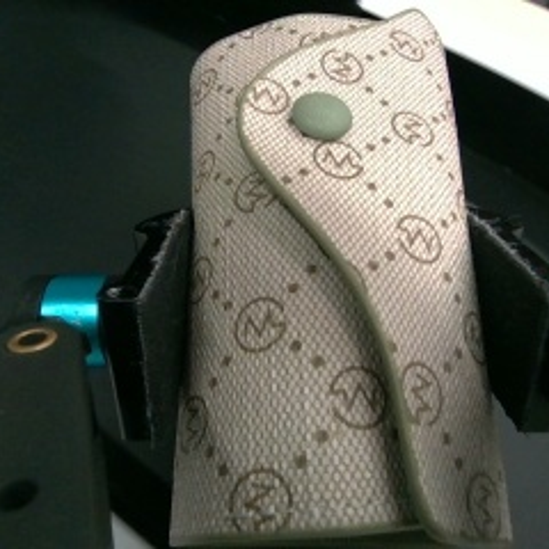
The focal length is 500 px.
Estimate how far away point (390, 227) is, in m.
0.08
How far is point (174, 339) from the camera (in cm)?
8.2
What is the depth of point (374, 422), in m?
0.07
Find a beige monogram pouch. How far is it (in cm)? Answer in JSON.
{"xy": [339, 444], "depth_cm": 7.0}
